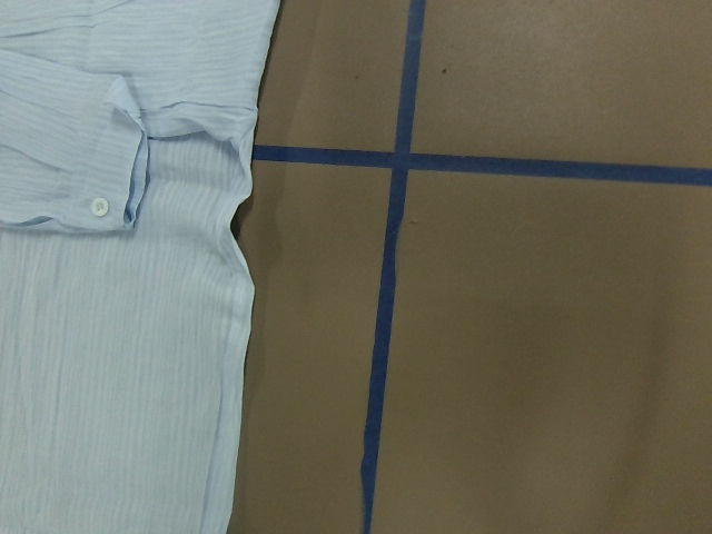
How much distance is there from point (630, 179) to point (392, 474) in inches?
8.61

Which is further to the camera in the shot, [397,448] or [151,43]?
[151,43]

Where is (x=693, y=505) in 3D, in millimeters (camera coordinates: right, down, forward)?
(181, 129, 275)

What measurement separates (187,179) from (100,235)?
73 millimetres

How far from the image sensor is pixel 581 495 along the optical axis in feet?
0.94

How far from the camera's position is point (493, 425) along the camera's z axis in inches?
11.66

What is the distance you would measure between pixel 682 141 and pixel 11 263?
436 mm

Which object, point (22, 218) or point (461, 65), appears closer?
point (461, 65)

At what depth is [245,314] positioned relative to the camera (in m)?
0.32

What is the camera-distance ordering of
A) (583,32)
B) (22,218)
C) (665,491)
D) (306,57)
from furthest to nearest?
(22,218) > (306,57) > (583,32) > (665,491)

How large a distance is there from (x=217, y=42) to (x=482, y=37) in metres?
0.17

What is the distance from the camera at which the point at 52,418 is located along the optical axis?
346 mm

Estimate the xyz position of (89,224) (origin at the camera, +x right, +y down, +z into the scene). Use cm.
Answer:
(-18.0, -2.8, 34.6)

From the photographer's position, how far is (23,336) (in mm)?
354

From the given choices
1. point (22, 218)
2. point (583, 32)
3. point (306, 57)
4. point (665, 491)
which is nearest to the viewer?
point (665, 491)

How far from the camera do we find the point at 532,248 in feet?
0.98

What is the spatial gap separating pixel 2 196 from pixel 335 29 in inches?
10.18

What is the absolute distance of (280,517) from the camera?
31.5 centimetres

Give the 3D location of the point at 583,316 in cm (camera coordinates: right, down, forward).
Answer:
(12.8, 2.9, 29.1)

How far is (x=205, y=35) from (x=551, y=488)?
0.35 metres

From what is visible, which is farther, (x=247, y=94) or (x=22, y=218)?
(x=22, y=218)

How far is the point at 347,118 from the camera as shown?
0.32 metres

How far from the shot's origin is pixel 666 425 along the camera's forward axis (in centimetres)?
28.0
